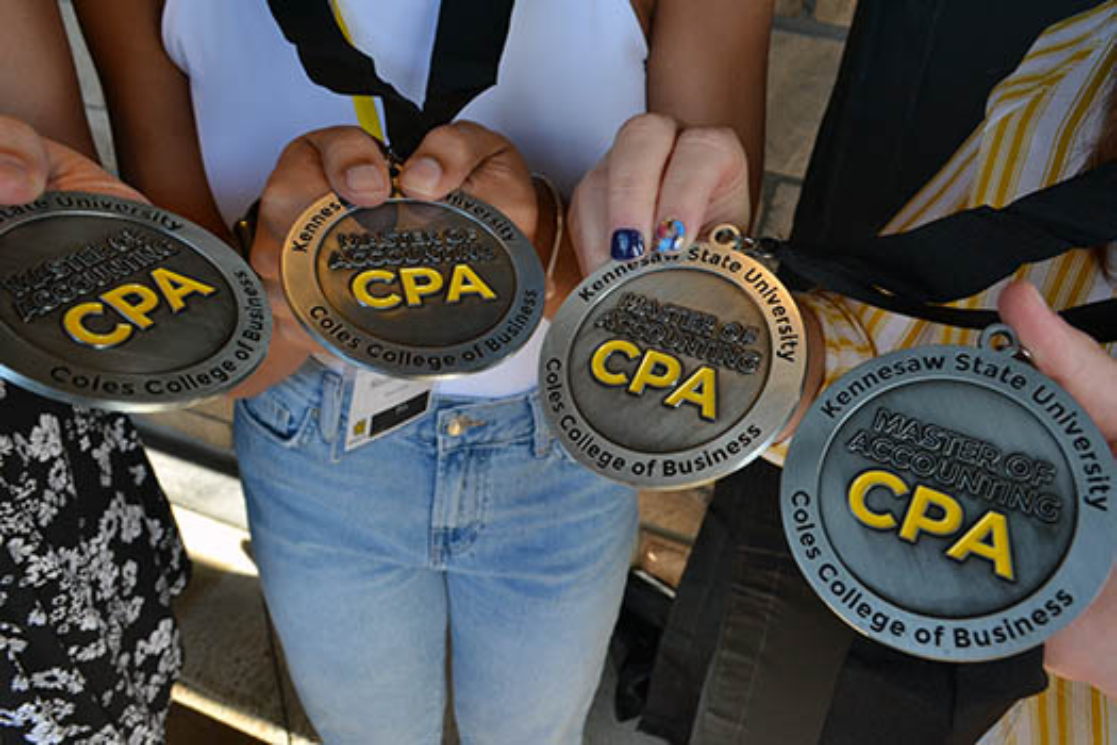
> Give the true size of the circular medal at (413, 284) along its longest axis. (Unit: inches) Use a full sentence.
Physically, the circular medal at (413, 284) is about 2.7 inches in length.
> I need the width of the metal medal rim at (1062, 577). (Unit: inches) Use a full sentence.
The real-world width of the metal medal rim at (1062, 577) is close to 2.9 inches.
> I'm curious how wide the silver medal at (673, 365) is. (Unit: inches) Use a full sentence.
The span of the silver medal at (673, 365) from edge to edge is 2.7 inches.
